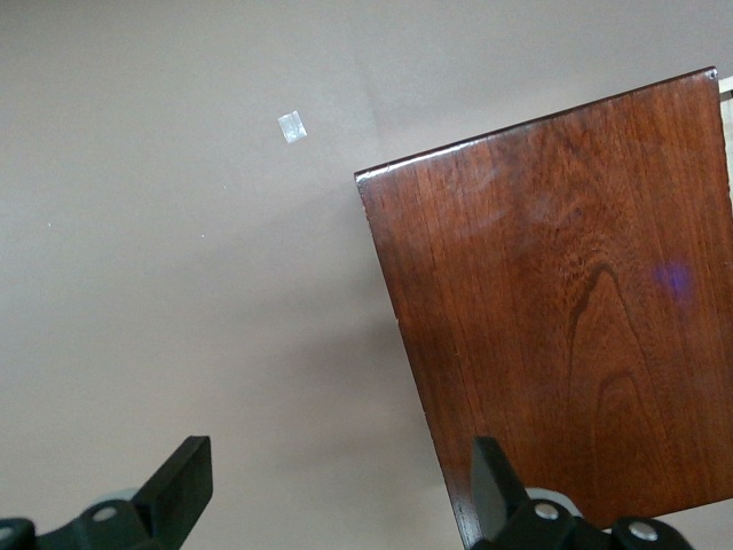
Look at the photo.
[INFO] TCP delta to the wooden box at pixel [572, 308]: 16 cm right / 3 cm up / 17 cm forward
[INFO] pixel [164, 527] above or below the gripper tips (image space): below
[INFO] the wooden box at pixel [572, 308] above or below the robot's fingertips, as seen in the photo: above
